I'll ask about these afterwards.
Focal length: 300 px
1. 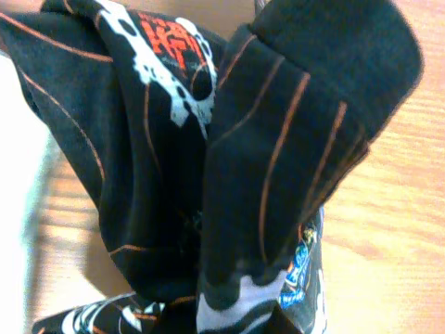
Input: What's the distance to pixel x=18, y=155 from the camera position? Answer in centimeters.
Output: 20.3
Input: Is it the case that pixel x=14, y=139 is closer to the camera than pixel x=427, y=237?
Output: Yes
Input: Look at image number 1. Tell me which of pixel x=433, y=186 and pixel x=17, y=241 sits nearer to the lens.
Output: pixel x=17, y=241
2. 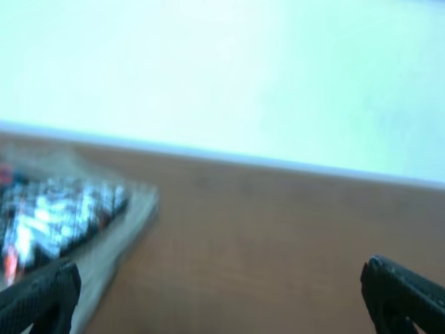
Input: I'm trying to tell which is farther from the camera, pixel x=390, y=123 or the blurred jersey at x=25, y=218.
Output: pixel x=390, y=123
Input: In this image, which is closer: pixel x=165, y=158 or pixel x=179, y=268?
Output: pixel x=179, y=268
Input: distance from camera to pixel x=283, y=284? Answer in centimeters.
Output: 37.5
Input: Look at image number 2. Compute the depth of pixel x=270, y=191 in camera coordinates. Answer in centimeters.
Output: 56.9
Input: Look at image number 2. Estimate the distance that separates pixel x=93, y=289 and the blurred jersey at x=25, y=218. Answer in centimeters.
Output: 10.1
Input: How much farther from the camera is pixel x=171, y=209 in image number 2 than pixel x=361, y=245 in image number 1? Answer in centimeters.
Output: 25.5
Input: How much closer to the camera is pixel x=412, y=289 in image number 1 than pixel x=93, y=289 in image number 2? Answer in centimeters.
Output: 8.0
